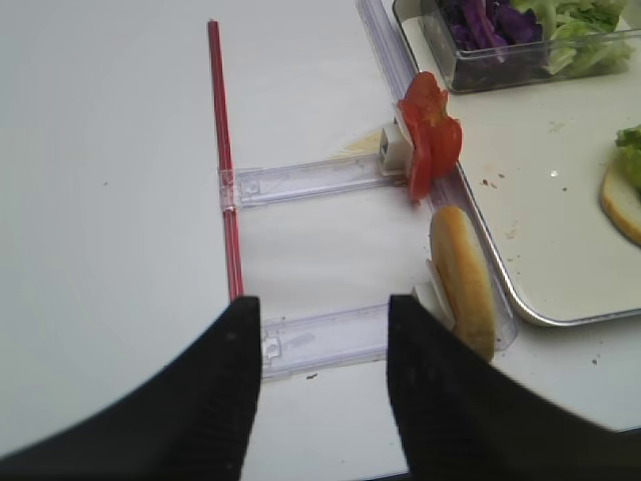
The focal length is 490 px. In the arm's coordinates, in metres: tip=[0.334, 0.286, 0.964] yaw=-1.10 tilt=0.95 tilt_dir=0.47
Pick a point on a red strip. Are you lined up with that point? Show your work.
Red strip: pixel (234, 273)
Where the gripper would land if it went straight down: (321, 456)
Error right in the picture ≈ -0.063 m
Error up in the picture ≈ 0.123 m
Picture right, in the arm's axes = (cos(yaw), sin(yaw)) = (cos(-1.10), sin(-1.10)) = (0.454, -0.891)
Picture up, in the arm's axes = (-sin(yaw), cos(yaw)) = (0.891, 0.454)
Move = error right · picture right + error up · picture up = -0.063 · (0.454, -0.891) + 0.123 · (0.891, 0.454) = (0.081, 0.112) m
New position = tip + move = (0.334, 0.286) + (0.081, 0.112) = (0.415, 0.398) m
Distance to move = √(0.081² + 0.112²) = 0.138 m
Lined up (within 0.02 m)? 0.138 ≥ 0.02, so no
